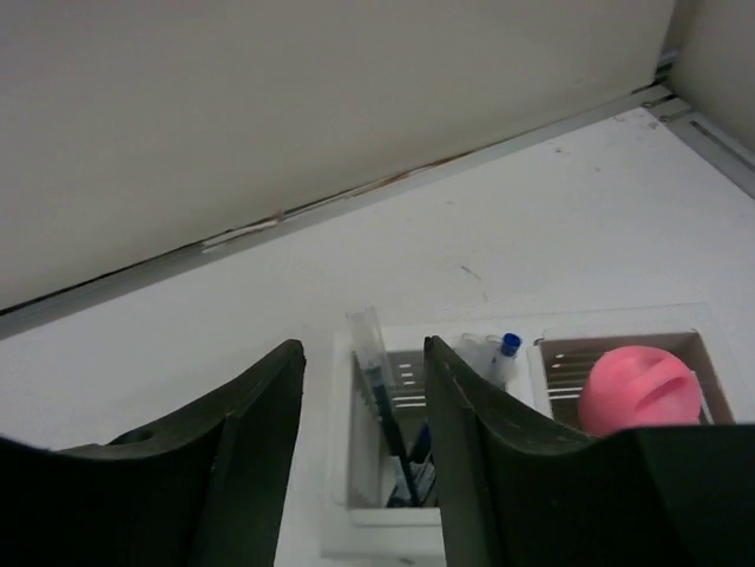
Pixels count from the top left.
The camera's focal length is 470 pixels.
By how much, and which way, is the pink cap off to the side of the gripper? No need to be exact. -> 4 in right
